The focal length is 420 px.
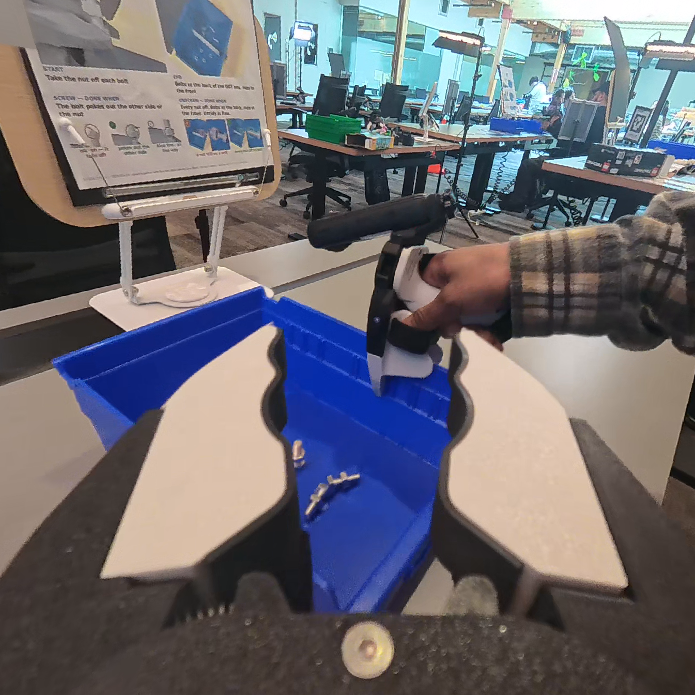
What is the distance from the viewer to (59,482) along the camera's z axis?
359 mm

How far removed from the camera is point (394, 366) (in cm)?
36.9

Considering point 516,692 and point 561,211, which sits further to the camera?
point 561,211

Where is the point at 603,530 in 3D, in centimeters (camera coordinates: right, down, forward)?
(4.2, 3.0, 6.4)

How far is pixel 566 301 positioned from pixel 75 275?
1.33m

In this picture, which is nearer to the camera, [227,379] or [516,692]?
[516,692]

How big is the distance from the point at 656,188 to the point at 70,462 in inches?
75.47

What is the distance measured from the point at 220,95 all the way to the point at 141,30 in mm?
104

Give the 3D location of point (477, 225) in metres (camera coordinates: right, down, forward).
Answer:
(1.266, -1.171, 3.985)

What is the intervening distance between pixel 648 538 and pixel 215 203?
1.954 ft

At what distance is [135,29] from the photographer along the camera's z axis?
46.7 cm

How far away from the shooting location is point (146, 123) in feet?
1.62

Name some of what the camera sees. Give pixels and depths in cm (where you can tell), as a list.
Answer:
- blue plastic bin (176, 372)
- fasteners (329, 490): 36.0 cm
- white stand (176, 291): 65.5 cm

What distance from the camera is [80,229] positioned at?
117.9cm

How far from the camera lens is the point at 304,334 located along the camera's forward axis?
0.45 meters

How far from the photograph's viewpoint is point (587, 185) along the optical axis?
5.939 feet

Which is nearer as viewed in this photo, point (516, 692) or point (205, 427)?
point (516, 692)

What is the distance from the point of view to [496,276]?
298 mm
